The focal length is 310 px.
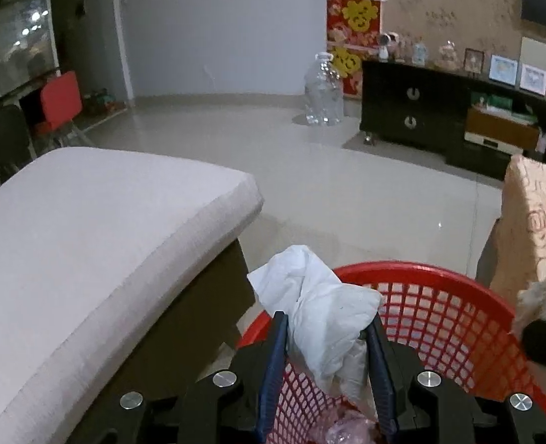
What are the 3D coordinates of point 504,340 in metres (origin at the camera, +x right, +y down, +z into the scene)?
(0.167, 0.086, 0.168)

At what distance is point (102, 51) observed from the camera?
9.689 feet

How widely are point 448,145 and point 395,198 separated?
18.03 inches

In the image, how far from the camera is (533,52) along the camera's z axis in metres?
1.00

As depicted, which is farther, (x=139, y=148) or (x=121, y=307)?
(x=139, y=148)

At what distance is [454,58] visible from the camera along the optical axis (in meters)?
1.08

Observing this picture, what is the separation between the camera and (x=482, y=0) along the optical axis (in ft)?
3.40

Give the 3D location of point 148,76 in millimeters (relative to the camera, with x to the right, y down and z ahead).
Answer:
(-1344, -1518, 2817)

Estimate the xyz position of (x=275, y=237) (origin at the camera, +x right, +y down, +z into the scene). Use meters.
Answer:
(0.007, 0.051, 1.012)

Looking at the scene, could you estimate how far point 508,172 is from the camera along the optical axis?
0.50 meters

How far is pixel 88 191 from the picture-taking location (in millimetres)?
474

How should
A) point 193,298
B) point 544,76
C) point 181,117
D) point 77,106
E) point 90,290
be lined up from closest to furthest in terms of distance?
point 90,290, point 193,298, point 544,76, point 77,106, point 181,117

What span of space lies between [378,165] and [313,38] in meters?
1.07

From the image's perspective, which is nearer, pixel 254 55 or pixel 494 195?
pixel 494 195

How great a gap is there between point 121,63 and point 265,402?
3808mm

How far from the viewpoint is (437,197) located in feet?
3.57

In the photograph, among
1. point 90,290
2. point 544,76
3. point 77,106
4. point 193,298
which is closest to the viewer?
point 90,290

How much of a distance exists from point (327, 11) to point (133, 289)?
190.9cm

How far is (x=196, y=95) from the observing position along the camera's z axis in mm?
2588

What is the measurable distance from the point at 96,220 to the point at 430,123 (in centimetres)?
135.3

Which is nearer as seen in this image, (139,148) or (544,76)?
(544,76)

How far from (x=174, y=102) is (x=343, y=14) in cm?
184.0

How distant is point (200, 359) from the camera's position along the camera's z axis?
0.48 m
